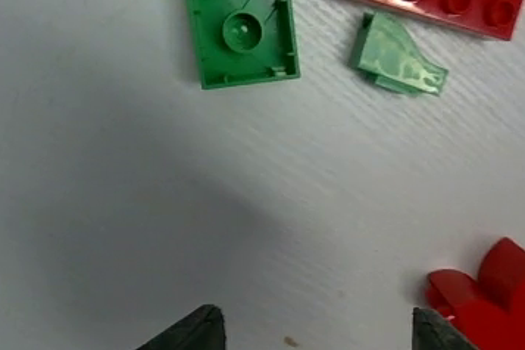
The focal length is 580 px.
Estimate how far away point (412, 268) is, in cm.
24.5
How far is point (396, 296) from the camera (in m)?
0.249
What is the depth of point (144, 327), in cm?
23.2
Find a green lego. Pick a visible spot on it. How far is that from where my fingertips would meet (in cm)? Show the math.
Where the fingertips would meet: at (316, 320), depth ≈ 14.9 cm
Green lego: at (241, 15), depth ≈ 18.0 cm
Forward = object depth − fingertip depth = 18.0 − 14.9 = 3.1 cm
Right of the fingertips ≈ -2.5 cm
Down from the fingertips ≈ -9.2 cm
Distance = √(forward² + right² + down²) = √(3.1² + (-2.5)² + (-9.2)²) = 10.0 cm
